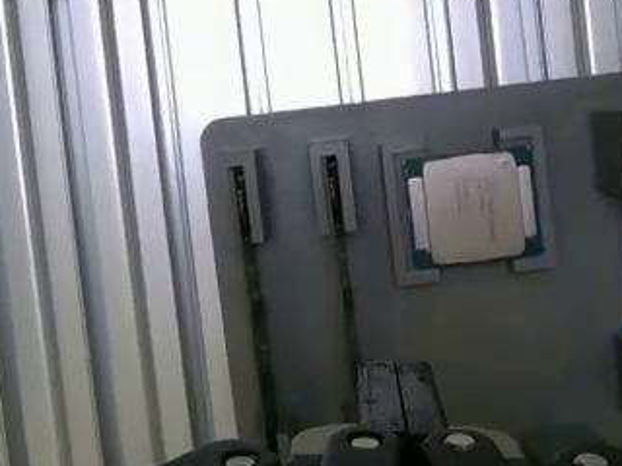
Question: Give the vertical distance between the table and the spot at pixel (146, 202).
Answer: 0.0 cm.

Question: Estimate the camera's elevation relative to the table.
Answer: 32.4 cm.

